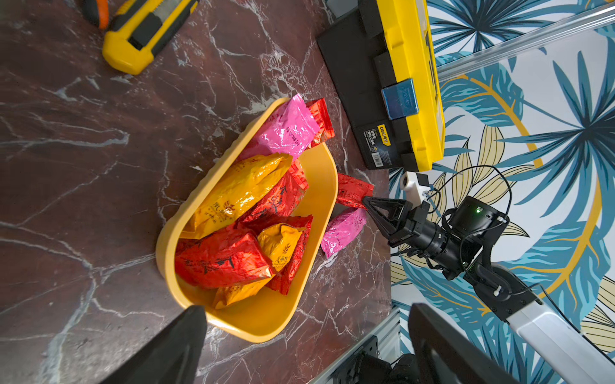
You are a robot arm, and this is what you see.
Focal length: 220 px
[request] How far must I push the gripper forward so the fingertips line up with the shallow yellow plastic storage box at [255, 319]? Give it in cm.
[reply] Estimated 8.8cm.
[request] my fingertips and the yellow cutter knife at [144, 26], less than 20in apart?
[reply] yes
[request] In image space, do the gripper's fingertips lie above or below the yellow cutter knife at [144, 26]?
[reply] The gripper's fingertips appear below the yellow cutter knife at [144, 26] in the photo.
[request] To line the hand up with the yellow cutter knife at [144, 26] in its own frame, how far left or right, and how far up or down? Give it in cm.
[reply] It's 14.3cm left and 12.4cm up.
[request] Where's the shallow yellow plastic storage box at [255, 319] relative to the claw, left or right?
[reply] Easy: left.
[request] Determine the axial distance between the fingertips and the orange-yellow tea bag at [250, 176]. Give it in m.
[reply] 0.116m or so.
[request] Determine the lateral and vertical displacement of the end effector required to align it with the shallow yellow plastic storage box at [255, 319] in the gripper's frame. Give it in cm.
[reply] Move 5.6cm left and 13.5cm down.
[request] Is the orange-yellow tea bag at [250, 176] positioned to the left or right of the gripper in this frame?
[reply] Left, judging by the image.
